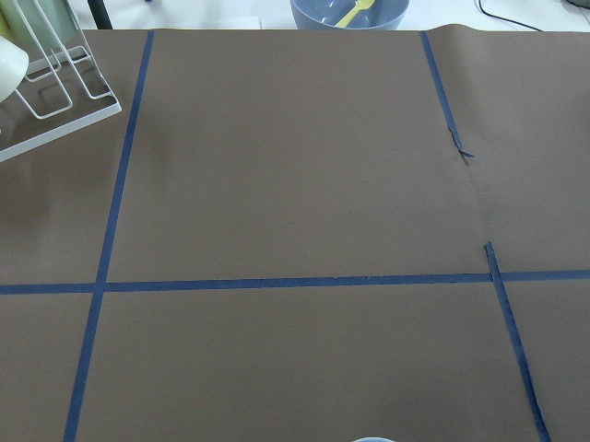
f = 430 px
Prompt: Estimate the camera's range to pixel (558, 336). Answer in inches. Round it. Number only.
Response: 16

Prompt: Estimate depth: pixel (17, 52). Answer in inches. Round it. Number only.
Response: 17

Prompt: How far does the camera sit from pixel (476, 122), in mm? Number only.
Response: 551

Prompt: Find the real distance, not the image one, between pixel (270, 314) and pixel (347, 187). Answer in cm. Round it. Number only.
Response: 17

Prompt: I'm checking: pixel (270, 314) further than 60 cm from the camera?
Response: nope

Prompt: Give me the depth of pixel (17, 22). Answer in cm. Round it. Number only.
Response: 44

